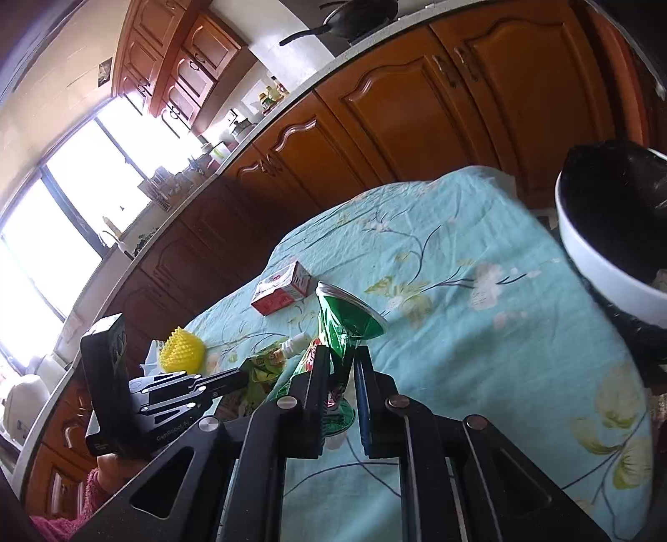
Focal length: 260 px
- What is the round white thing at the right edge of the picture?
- It looks like a white bin or tub lined with a black plastic bag.
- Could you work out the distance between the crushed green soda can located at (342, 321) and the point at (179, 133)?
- 222.0 centimetres
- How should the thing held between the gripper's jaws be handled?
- Keep a steady, gentle grip on it, as it is thin, crumpled metal that could bend further or have sharp edges.
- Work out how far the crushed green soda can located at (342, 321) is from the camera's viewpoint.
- 11.7 centimetres
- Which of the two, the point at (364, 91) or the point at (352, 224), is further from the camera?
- the point at (364, 91)
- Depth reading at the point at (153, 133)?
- 139.8 centimetres
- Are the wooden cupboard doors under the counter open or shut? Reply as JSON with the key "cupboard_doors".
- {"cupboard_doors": "shut"}
